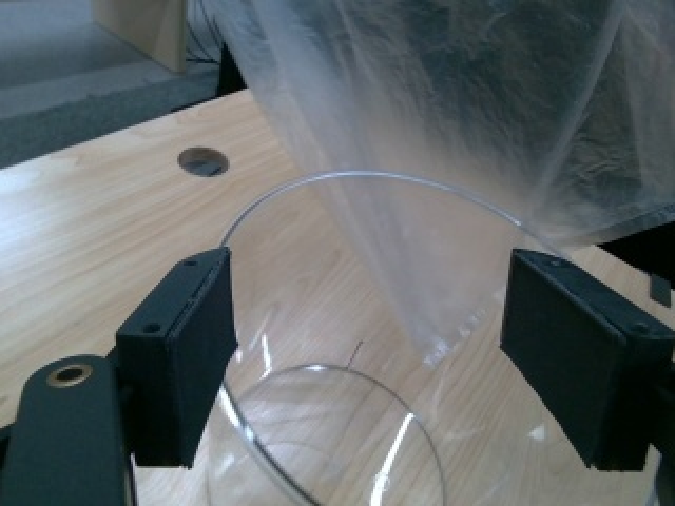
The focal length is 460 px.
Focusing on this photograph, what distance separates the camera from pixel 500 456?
305mm

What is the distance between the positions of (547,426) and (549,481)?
0.040 meters

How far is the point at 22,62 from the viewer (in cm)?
164.0

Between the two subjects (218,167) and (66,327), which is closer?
(66,327)

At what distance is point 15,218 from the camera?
0.341 m

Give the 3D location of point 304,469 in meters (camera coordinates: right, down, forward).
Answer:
(-0.019, 0.126, 0.266)

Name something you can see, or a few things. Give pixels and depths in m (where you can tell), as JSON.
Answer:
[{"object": "bag", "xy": [471, 117]}, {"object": "container", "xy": [336, 420], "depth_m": 0.293}]

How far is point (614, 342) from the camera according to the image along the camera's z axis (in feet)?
0.227

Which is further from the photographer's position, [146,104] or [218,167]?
[146,104]

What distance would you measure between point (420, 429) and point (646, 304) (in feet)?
1.023

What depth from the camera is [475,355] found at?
361 millimetres

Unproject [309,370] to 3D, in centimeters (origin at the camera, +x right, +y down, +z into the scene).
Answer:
(-2.0, 8.0, 31.4)

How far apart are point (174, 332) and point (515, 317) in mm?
71

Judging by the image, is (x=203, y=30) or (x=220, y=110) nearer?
(x=220, y=110)

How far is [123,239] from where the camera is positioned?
0.352m

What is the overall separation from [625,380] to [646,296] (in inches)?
19.51

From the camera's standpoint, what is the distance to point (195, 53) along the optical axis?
199.6 centimetres

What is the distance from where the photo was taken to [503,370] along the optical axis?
35.8 cm
